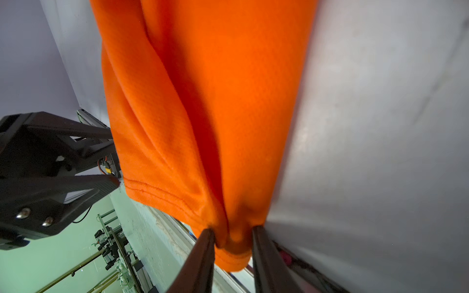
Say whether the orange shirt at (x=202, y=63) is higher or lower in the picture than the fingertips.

In the picture, the orange shirt at (x=202, y=63) appears higher than the fingertips.

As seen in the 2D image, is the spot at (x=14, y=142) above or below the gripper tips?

The spot at (x=14, y=142) appears above the gripper tips in the 2D image.

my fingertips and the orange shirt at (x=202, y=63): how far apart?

I'd put it at 86 mm.

